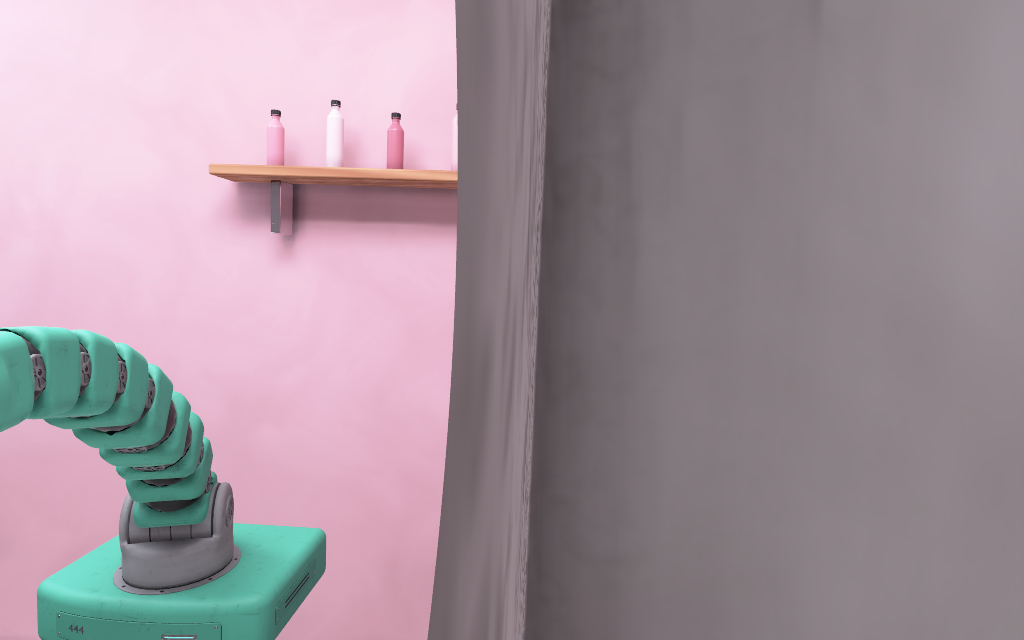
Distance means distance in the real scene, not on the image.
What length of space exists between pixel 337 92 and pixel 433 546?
1.39 m

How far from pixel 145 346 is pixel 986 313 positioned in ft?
6.55

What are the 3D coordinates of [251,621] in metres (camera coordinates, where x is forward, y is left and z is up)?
(0.874, 0.400, -0.462)

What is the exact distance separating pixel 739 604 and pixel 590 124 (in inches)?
14.75

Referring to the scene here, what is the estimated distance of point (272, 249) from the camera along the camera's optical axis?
171.2cm

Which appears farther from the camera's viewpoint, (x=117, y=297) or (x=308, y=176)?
(x=117, y=297)

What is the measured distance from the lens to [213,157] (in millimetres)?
1701

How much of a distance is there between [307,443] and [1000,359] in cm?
169.9

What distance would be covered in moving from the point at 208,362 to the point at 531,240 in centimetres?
187.2

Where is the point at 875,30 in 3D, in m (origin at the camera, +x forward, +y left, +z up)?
(0.395, -0.252, 0.201)

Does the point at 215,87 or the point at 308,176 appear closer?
the point at 308,176

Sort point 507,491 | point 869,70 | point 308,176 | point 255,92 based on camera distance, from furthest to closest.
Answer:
point 255,92
point 308,176
point 869,70
point 507,491

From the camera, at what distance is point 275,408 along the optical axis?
1.75 meters

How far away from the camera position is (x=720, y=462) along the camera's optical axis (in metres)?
0.42

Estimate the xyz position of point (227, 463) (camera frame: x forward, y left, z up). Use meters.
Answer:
(1.770, 0.884, -0.446)

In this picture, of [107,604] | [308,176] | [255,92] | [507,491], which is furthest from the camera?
[255,92]

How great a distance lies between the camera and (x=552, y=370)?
1.394 ft

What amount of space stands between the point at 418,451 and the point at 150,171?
1.17 m

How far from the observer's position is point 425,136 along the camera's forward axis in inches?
65.47

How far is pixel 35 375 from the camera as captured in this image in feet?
1.66

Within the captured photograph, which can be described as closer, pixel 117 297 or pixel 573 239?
pixel 573 239

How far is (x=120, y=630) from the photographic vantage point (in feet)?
2.81

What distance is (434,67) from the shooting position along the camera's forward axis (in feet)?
5.40
